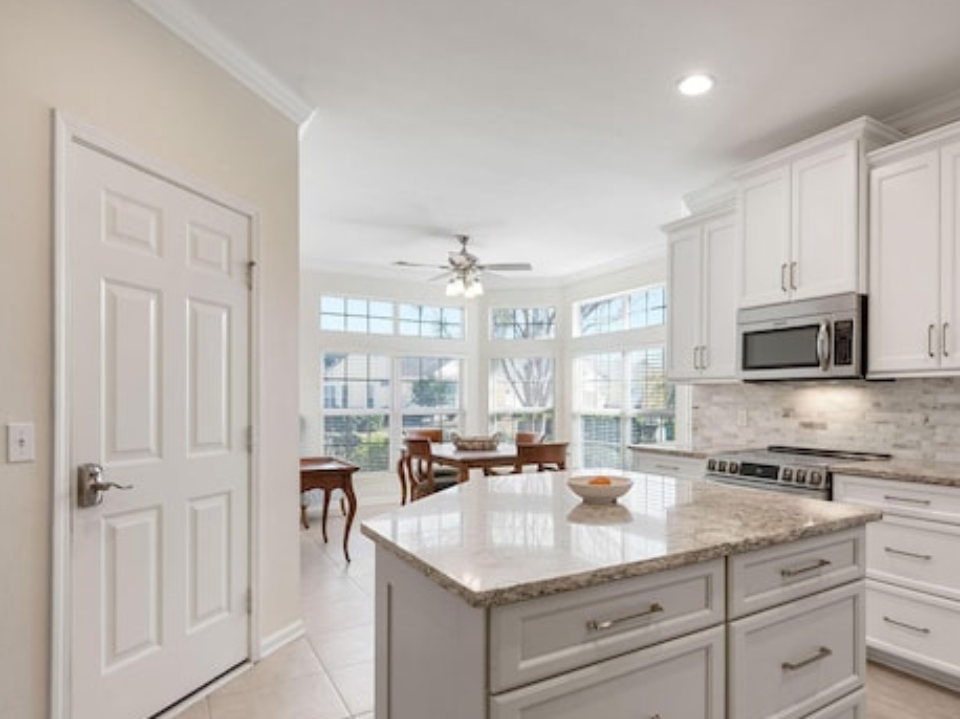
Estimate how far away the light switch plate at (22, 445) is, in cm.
180.1
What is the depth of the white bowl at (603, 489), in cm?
181.2
